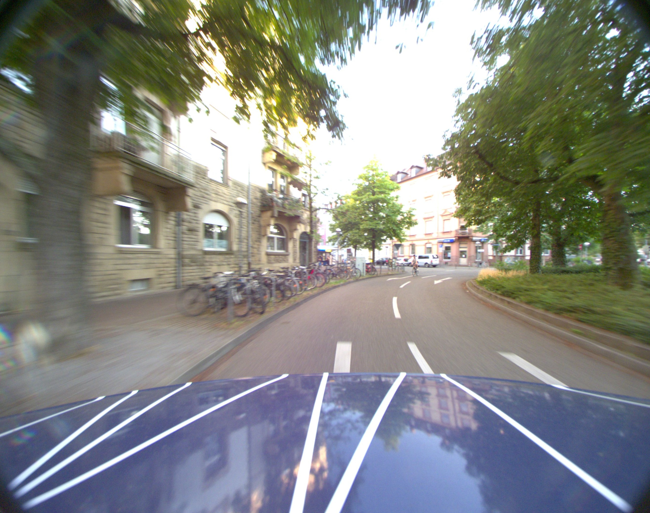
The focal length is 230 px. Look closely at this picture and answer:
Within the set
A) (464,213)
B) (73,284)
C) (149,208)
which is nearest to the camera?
(73,284)

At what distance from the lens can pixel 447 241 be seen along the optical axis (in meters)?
35.2

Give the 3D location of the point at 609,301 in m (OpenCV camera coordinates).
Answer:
(6.65, 1.00, 5.36)

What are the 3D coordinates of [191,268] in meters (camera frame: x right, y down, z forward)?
(-5.87, 0.41, 9.95)

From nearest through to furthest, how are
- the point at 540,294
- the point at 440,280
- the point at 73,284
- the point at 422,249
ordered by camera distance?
the point at 73,284 < the point at 540,294 < the point at 440,280 < the point at 422,249

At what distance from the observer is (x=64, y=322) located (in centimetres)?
323

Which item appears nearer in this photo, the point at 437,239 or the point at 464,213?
the point at 464,213

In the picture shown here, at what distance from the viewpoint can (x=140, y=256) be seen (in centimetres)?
797

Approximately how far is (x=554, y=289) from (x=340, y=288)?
26.6 ft

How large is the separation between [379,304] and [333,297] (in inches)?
88.0

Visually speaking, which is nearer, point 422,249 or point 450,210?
point 450,210

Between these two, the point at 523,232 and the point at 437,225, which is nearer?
the point at 523,232

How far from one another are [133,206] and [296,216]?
903 centimetres

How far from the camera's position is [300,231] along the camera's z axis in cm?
1789

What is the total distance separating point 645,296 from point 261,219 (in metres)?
15.3

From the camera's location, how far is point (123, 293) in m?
7.44

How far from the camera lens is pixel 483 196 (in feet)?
29.9

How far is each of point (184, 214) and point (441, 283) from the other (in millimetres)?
13957

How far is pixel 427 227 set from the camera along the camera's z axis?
3928 centimetres

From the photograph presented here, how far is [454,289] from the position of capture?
38.3 feet

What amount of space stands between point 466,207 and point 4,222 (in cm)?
1749

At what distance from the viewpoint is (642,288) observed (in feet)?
22.8

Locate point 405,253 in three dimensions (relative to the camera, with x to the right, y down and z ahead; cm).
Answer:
(1495, -107, 4324)
